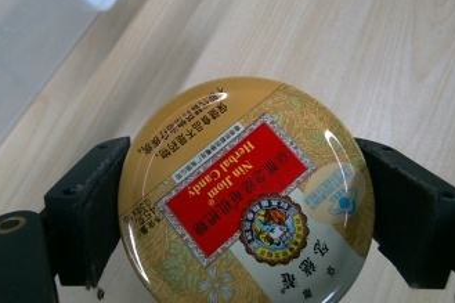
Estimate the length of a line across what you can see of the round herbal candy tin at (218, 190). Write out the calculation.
True size ~ 6.6 cm
Opposite edges: (119, 190), (371, 190)
Size in the image = 371 - 119 = 252 px
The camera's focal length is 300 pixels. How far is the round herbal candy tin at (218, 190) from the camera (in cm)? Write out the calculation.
Depth = focal length * true size / size in the image = 300 * 6.6 / 252 = 7.9 cm
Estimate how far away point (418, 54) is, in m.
0.163
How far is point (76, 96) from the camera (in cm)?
15.0
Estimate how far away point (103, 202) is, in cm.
7.4
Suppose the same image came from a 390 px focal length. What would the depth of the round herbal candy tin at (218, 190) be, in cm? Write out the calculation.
Depth = focal length * true size / size in the image = 390 * 6.6 / 252 = 10.2 cm
